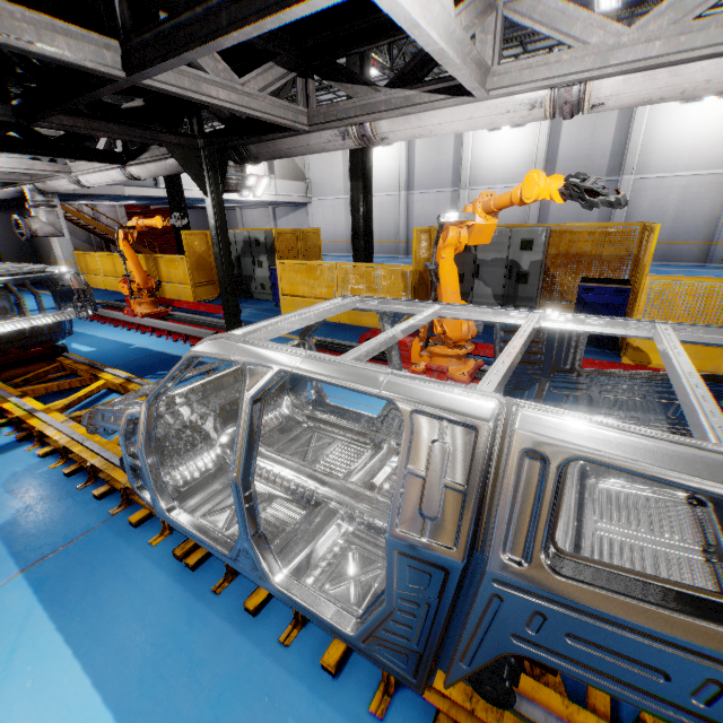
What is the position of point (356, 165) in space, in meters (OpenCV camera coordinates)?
(-0.12, -4.69, 8.65)

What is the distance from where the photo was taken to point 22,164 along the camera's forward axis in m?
6.52

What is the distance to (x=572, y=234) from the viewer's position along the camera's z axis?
7.73 m

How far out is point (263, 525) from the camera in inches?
105

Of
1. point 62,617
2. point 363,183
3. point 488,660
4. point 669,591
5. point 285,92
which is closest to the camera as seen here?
point 669,591

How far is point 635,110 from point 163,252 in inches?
1291

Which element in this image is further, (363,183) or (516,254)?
(363,183)

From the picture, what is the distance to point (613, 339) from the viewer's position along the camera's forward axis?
266 inches

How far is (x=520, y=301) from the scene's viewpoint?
26.3 feet

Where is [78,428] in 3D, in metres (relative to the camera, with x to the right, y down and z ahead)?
(-3.33, 0.79, 4.25)

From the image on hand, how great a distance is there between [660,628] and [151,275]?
15.3m

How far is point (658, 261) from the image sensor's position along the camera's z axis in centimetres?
1806

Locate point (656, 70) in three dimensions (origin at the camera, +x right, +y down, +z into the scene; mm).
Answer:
(2185, -2152, 2674)

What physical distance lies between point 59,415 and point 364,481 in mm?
4174

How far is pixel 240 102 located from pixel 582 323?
11.5 feet

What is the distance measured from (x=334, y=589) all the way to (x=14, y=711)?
1798mm

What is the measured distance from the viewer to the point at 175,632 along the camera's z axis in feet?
7.56

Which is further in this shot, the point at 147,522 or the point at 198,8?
the point at 147,522

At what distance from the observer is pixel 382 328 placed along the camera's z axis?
2988mm

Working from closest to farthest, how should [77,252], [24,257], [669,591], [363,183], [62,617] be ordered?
[669,591]
[62,617]
[363,183]
[77,252]
[24,257]

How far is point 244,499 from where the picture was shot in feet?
6.06

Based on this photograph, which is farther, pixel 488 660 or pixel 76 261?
pixel 76 261

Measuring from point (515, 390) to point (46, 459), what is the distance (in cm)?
497
